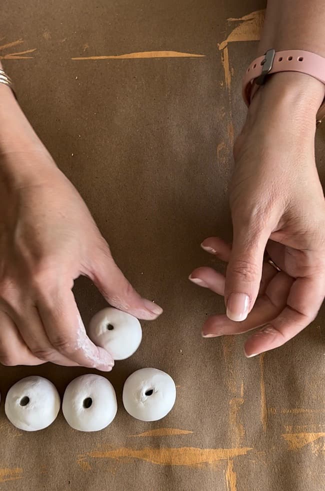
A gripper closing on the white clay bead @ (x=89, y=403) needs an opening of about 3.6 cm.
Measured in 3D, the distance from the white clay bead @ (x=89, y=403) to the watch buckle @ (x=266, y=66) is 24.1 cm.
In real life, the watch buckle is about 2.3 cm long.
